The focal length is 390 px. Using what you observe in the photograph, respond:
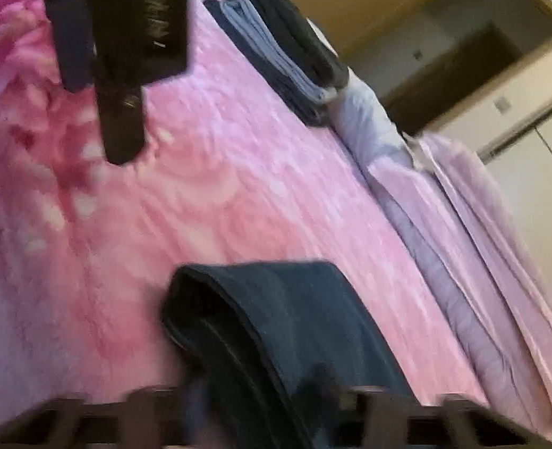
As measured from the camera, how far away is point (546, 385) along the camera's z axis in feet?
2.13

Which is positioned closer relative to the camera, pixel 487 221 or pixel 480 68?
pixel 487 221

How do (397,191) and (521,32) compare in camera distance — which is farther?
(521,32)

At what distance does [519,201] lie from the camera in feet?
6.89

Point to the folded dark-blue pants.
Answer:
[289, 324]

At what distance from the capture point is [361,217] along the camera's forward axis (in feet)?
1.99

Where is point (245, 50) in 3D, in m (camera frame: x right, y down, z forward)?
(-0.054, -0.336, 0.708)

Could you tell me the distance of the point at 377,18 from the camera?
2265 millimetres

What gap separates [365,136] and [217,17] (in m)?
0.44

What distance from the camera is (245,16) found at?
27.27 inches

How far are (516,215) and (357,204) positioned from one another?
198.7 cm

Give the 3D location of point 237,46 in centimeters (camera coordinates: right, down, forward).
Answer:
(-7.0, -34.6, 70.5)

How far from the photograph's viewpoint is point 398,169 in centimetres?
83.3

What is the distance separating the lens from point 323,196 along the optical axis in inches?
18.42

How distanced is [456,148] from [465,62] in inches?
100.99

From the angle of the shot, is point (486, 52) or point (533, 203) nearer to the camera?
point (533, 203)

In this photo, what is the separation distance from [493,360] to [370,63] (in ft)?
9.69

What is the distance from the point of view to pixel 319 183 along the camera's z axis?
0.50 metres
